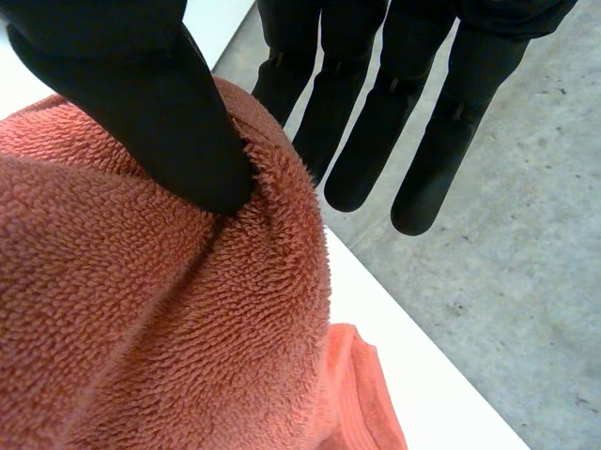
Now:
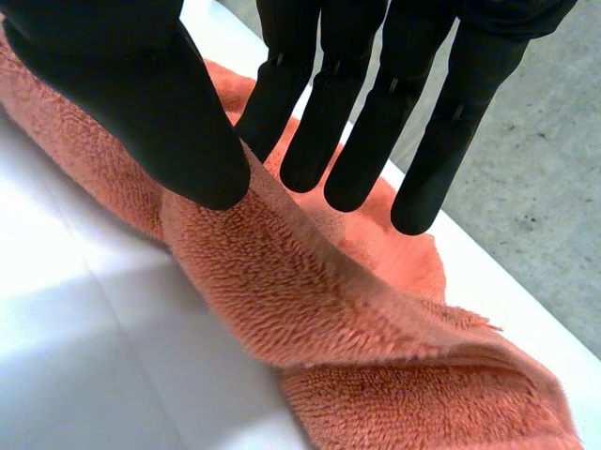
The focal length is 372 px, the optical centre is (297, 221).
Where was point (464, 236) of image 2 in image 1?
[405, 318]
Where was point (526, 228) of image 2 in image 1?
[455, 313]
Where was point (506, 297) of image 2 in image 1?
[434, 377]
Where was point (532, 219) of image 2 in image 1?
[460, 307]
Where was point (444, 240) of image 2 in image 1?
[386, 325]
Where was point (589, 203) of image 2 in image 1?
[501, 297]
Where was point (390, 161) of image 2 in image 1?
[345, 247]
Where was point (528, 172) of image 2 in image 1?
[455, 266]
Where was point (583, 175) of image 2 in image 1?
[497, 273]
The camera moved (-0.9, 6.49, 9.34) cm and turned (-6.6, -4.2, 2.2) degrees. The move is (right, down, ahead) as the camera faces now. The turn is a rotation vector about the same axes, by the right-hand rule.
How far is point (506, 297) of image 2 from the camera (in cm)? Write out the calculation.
Match in image 1: (434, 377)
Lens distortion: small
Without the rotation = (434, 377) rotated by (6.6, 4.2, -2.2) degrees = (465, 327)
Shift in x = 465 − 506 = -41 px
Pixels from centre = 465 − 297 = 168 px
Depth = (focal length × move right − pixels from centre × move ahead) / shift = (372 × (-0.9) − 168 × 9.34) / (-41) = (-334.8 − 1569.12) / (-41) = -1903.92 / (-41) = 46.4 cm
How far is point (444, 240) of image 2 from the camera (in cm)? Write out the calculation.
Match in image 1: (386, 325)
Lens distortion: small
Without the rotation = (386, 325) rotated by (6.6, 4.2, -2.2) degrees = (416, 278)
Shift in y = 278 − 240 = 38 px
Pixels from centre = 278 − 221 = 57 px
Depth = (focal length × move down − pixels from centre × move ahead) / shift = (372 × 6.49 − 57 × 9.34) / 38 = (2414.28 − 532.38) / 38 = 1881.9 / 38 = 49.5 cm
